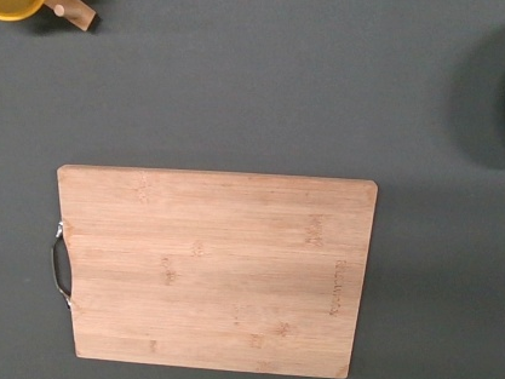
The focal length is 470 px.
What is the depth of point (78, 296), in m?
0.547
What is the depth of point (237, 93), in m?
0.460
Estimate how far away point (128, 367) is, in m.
0.587
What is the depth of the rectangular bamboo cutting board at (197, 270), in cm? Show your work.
Physical size ~ 32.8 cm
Opposite edges: (69, 263), (364, 280)
Size in pixels = sqrt((364 - 69)**2 + (280 - 263)**2) = 295 px
Depth = focal length * physical size / size in pixels = 470 * 32.8 / 295 = 52.3 cm
